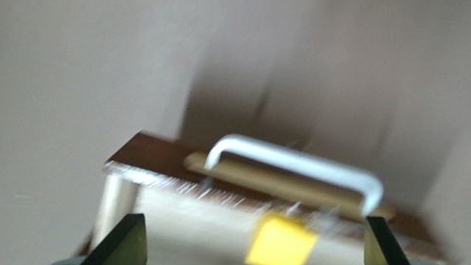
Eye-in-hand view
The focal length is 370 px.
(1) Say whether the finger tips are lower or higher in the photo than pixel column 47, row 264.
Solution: Higher
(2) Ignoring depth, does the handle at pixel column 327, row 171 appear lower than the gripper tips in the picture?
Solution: No
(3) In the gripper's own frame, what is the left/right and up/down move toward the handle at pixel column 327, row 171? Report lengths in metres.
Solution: 0.052 m right and 0.035 m down
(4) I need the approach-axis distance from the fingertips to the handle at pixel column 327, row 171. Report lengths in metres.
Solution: Around 0.174 m
